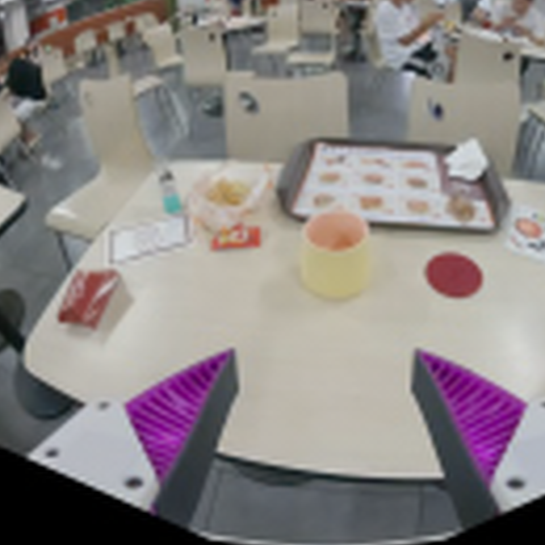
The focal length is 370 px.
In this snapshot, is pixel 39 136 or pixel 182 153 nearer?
pixel 182 153

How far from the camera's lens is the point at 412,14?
6.537 ft

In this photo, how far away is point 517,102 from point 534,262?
611 millimetres

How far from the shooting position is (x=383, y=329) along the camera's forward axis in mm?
458

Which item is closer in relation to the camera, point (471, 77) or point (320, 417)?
point (320, 417)

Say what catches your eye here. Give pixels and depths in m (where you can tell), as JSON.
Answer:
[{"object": "patterned tray", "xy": [391, 182], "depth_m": 0.669}, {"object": "small clear bottle", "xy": [165, 199]}, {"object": "pale orange cup", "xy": [337, 253], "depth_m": 0.437}, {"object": "pale table", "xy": [320, 362], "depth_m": 0.437}, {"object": "red box", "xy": [94, 295], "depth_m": 0.507}, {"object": "round red coaster", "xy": [454, 278], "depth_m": 0.492}]

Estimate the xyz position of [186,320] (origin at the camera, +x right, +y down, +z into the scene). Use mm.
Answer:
(-122, 70, 508)

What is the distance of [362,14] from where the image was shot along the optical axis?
3771mm

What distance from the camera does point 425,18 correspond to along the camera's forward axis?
1957mm

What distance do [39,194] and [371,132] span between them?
2.68 meters

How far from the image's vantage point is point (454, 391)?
0.365ft

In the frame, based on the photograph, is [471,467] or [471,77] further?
[471,77]

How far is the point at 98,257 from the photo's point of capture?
0.63 meters

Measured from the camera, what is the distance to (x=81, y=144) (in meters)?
2.98

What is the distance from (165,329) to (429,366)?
0.43 m

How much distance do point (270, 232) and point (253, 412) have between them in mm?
317

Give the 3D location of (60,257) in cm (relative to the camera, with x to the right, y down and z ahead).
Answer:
(-122.3, -3.8, 184.1)

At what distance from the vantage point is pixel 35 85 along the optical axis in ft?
8.08
